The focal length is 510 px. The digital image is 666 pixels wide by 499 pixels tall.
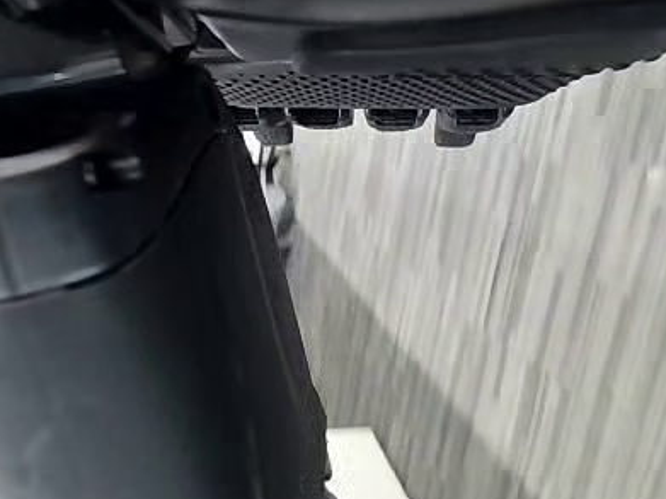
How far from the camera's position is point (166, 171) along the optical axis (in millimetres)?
53

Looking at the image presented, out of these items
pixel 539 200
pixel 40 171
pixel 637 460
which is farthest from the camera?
pixel 539 200

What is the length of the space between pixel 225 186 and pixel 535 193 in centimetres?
121.1

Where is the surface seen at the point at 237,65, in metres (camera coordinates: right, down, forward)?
(-0.013, -0.025, 0.069)

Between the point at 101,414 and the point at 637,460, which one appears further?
the point at 637,460

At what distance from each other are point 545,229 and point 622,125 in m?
0.268

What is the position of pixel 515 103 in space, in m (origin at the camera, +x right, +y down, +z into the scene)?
(0.032, -0.026, 0.091)

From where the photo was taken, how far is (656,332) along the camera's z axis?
903mm

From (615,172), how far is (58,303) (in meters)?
1.088

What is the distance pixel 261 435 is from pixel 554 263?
1.159m

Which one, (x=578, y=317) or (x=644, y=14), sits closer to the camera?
(x=644, y=14)

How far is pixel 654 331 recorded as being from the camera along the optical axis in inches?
35.56

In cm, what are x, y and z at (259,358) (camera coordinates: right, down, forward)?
(-0.9, 1.4, 6.6)

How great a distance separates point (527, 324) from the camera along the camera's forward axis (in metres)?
1.205

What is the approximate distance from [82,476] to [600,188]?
110.2 cm

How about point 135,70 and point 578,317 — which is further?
point 578,317

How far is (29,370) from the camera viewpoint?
0.051m

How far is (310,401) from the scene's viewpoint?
0.084 meters

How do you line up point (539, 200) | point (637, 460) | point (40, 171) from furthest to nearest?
point (539, 200)
point (637, 460)
point (40, 171)

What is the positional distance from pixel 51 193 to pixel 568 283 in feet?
3.799

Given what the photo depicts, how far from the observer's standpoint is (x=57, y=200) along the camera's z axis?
0.154ft

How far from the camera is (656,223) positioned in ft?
2.955

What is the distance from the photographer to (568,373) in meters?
1.086
